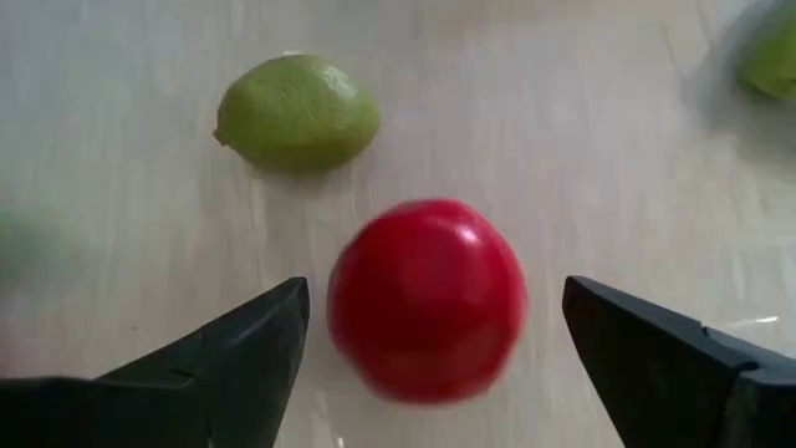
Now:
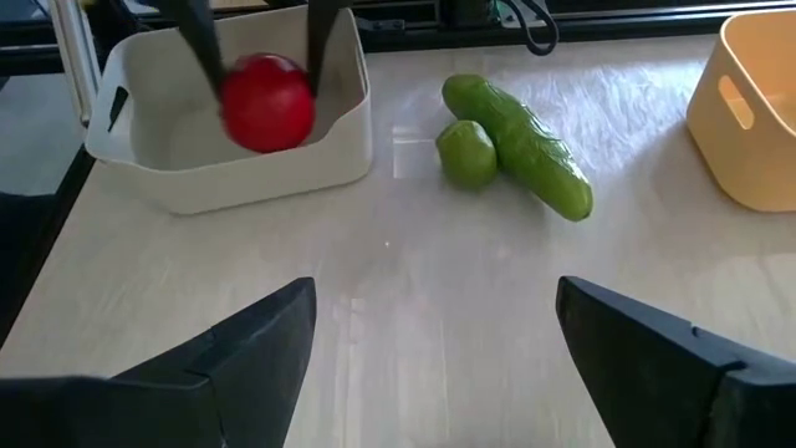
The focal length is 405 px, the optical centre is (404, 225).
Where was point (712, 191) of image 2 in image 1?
out of view
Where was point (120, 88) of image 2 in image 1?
out of view
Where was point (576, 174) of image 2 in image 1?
out of view
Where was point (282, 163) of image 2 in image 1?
out of view
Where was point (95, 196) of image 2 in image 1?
out of view
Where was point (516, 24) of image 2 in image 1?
out of view
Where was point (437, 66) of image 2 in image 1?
out of view
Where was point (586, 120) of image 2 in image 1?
out of view
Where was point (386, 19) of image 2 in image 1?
out of view
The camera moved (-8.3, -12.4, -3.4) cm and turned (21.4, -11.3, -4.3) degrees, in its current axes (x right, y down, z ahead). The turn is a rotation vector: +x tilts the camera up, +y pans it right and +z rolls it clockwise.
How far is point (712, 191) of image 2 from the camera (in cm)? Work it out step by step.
Same point in image 1: out of view, so can't triangulate
Depth by eye ≈ 31.7 cm
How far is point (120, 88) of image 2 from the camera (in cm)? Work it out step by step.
Same point in image 1: out of view, so can't triangulate
Depth by eye ≈ 32.7 cm
